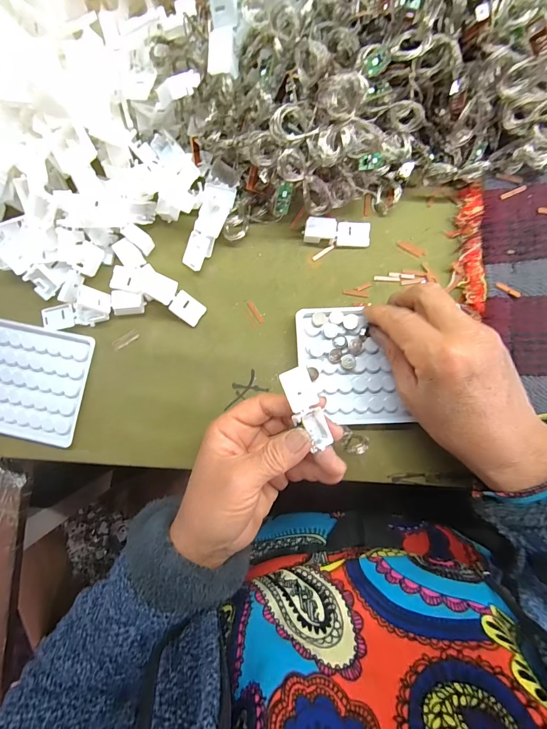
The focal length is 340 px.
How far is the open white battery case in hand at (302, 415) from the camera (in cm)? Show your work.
Edges: (291, 368), (321, 451)
Physical size: about 5.9 cm
Size in the image = sqrt((321 - 291)^2 + (451 - 368)^2) = 88 px
Depth = focal length * physical size / size in the image = 340 * 5.9 / 88 = 22.8 cm
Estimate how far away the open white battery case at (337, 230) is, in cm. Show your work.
Edges: (304, 229), (369, 236)
Physical size: about 5.5 cm
Size in the image = sqrt((369 - 304)^2 + (236 - 229)^2) = 65 px
Depth = focal length * physical size / size in the image = 340 * 5.5 / 65 = 28.8 cm
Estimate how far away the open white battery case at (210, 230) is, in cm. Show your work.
Edges: (222, 183), (195, 271)
Physical size: about 7.6 cm
Size in the image = sqrt((222 - 195)^2 + (271 - 183)^2) = 92 px
Depth = focal length * physical size / size in the image = 340 * 7.6 / 92 = 28.1 cm
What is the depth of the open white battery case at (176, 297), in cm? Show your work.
Edges: (138, 273), (202, 317)
Physical size: about 6.5 cm
Size in the image = sqrt((202 - 138)^2 + (317 - 273)^2) = 78 px
Depth = focal length * physical size / size in the image = 340 * 6.5 / 78 = 28.3 cm
